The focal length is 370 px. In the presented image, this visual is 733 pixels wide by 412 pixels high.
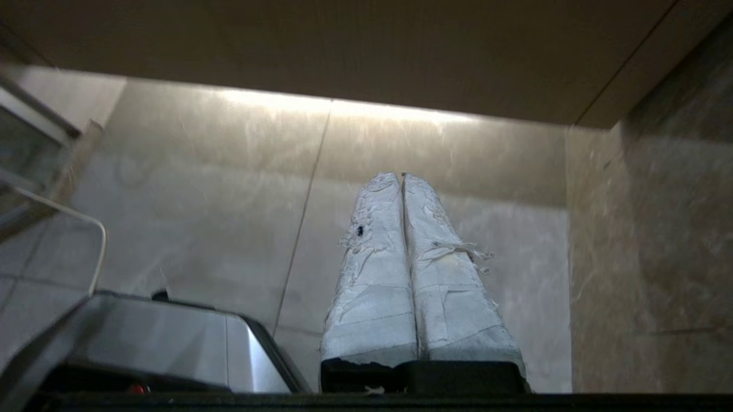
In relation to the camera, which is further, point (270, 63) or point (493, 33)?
point (270, 63)

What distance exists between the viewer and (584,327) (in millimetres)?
654

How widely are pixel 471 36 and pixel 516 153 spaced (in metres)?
0.432

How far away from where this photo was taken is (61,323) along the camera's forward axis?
52.2 centimetres

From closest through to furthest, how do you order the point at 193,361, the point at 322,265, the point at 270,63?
the point at 193,361 < the point at 270,63 < the point at 322,265

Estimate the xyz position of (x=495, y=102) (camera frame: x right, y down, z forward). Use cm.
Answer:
(21.2, -17.6, 61.8)

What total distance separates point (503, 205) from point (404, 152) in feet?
0.841

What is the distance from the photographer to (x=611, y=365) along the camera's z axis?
562mm

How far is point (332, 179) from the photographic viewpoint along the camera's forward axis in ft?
2.833

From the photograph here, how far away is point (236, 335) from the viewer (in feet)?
1.654

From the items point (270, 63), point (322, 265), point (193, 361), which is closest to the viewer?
point (193, 361)

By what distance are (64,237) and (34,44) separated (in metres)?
0.411

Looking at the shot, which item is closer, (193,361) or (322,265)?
(193,361)

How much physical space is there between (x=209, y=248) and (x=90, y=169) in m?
0.403

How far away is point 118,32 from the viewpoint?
2.024 feet

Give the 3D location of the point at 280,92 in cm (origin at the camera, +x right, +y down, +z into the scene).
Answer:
(-16.7, -21.7, 69.6)

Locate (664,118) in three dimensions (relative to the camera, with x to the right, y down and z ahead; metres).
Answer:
(0.423, -0.126, 0.521)

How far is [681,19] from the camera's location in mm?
429

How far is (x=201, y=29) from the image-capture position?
579mm

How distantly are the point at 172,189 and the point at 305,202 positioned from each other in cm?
33.0

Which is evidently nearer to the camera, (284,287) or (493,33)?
(493,33)

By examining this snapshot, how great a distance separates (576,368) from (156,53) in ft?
3.106

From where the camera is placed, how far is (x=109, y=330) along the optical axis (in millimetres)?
511
